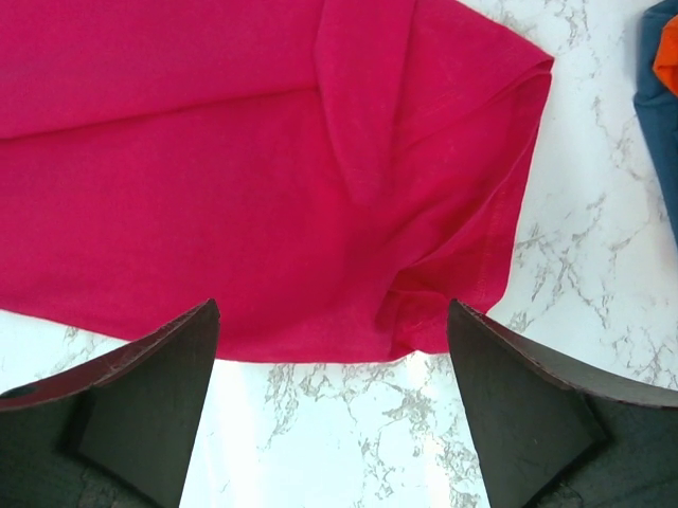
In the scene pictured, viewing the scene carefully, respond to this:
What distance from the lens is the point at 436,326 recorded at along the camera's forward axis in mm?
265

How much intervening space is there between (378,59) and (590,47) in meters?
0.159

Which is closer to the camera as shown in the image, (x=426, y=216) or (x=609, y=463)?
(x=609, y=463)

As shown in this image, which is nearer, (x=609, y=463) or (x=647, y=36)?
(x=609, y=463)

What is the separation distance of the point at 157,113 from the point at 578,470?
0.315 m

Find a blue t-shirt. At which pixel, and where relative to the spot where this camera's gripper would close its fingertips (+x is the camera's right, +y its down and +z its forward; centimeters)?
(660,116), offset (22.8, -11.7, 13.7)

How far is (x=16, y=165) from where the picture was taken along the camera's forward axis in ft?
0.985

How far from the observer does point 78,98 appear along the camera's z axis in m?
0.295

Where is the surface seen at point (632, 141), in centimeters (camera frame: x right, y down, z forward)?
(21.1, -8.1, 29.1)

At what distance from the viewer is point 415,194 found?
28.8 cm

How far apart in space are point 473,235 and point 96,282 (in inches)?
10.43

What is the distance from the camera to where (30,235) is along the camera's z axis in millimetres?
295

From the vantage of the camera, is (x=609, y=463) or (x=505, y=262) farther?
(x=505, y=262)

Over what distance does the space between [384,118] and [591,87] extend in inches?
6.28

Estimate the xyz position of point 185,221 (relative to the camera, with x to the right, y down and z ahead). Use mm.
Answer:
(-106, -23, 290)

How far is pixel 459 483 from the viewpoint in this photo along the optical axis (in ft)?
0.912

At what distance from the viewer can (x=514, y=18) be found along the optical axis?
30.0 centimetres

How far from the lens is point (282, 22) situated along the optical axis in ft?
0.966
